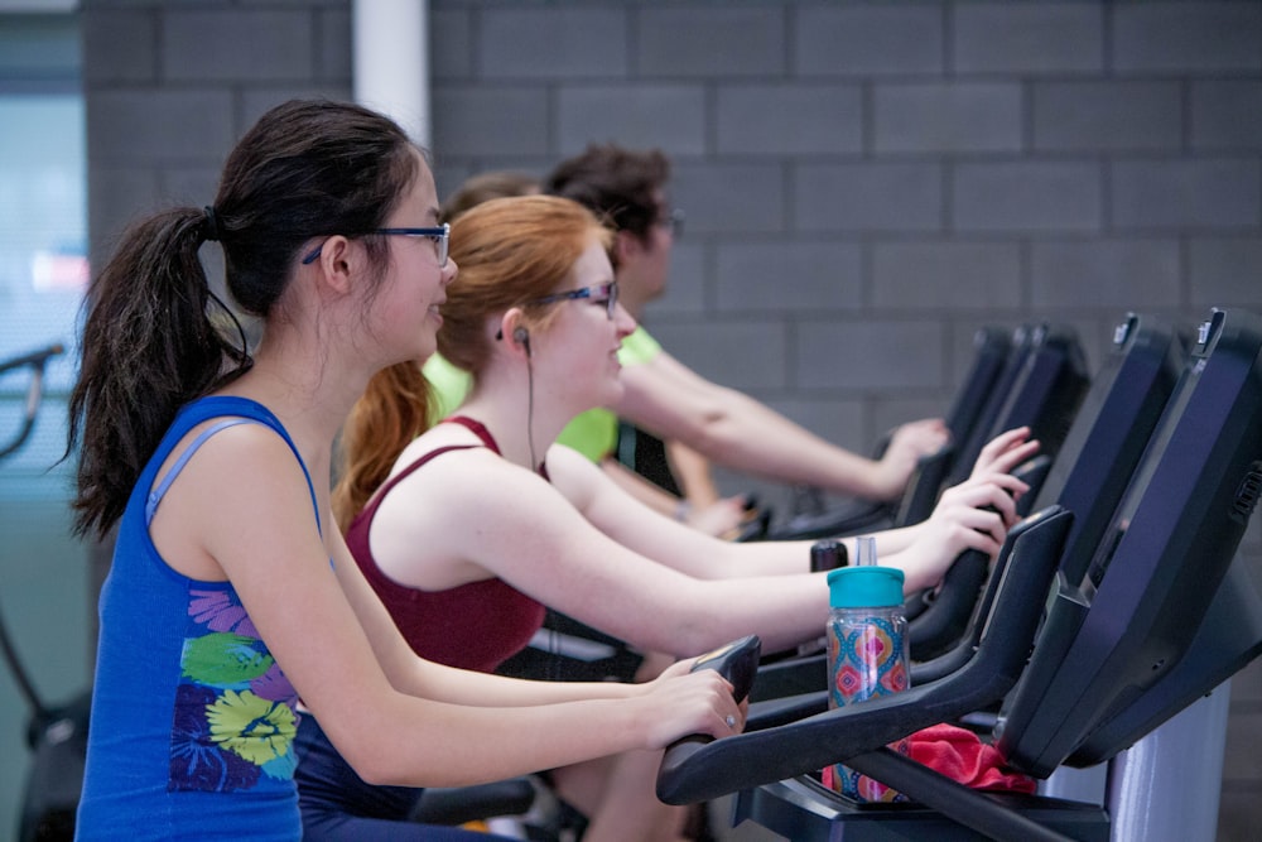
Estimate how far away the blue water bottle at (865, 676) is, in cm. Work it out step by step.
Edges: (870, 537), (864, 802)
Actual span ≈ 33.1 cm
Apparent span = sqrt((870 - 864)^2 + (802 - 537)^2) = 265 px
Focal length ≈ 3300 px
Depth = focal length * actual span / apparent span = 3300 * 33.1 / 265 = 412.2 cm
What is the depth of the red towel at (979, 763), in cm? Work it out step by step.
Edges: (916, 732), (1033, 793)
Actual span ≈ 16.1 cm
Apparent span = sqrt((1033 - 916)^2 + (793 - 732)^2) = 132 px
Depth = focal length * actual span / apparent span = 3300 * 16.1 / 132 = 402.5 cm
